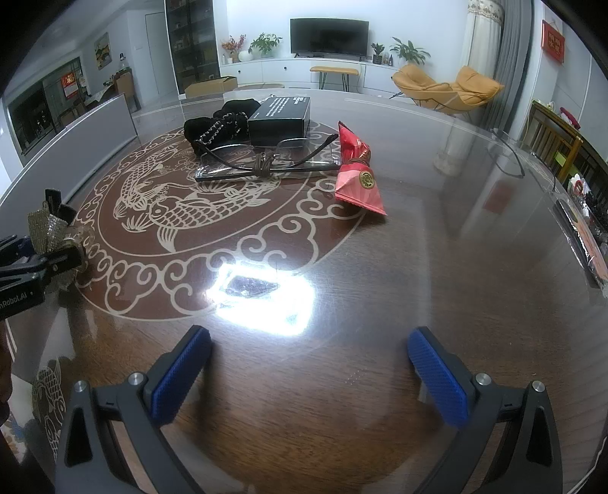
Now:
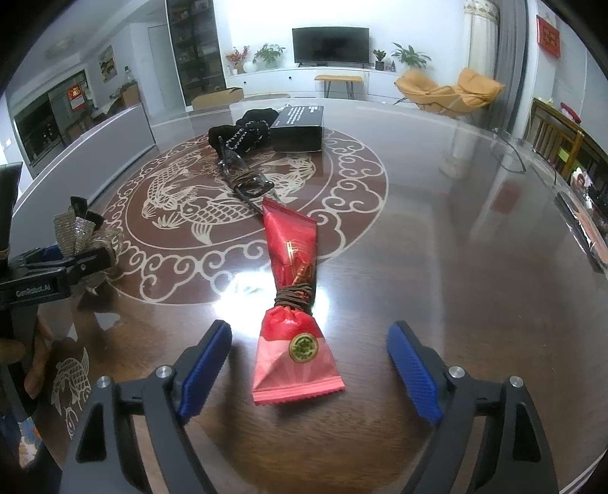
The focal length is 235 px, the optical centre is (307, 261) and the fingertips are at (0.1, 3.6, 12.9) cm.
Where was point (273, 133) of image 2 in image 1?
[251, 126]
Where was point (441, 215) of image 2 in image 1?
[432, 211]
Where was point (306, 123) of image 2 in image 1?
[287, 116]
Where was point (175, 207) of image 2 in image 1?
[145, 208]
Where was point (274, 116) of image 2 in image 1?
[255, 107]
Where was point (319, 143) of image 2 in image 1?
[302, 137]
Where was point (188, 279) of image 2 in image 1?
[149, 290]
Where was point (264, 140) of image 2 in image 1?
[242, 133]
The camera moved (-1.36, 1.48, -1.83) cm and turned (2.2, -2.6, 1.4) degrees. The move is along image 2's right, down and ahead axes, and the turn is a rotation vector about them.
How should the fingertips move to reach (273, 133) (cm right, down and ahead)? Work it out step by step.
Same point in image 1: (251, 126)
Lens distortion: too large to triangulate
Depth ≈ 23.5 cm
Right of the camera ≈ -3.9 cm
Down from the camera ≈ -14.5 cm
From the fingertips = (right, down, depth) - fingertips = (-3.9, -14.5, 23.5) - (0.1, 3.6, 12.9) = (-4.0, -18.1, 10.6) cm
Between the fingers? no
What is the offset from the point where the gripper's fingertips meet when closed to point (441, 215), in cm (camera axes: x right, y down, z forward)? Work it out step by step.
Same point in image 1: (432, 211)
Lens distortion: too large to triangulate
Depth ≈ 17.9 cm
Right of the camera ≈ 11.8 cm
Down from the camera ≈ -4.1 cm
From the fingertips = (right, down, depth) - fingertips = (11.8, -4.1, 17.9) - (0.1, 3.6, 12.9) = (11.7, -7.7, 5.0) cm
Between the fingers? no
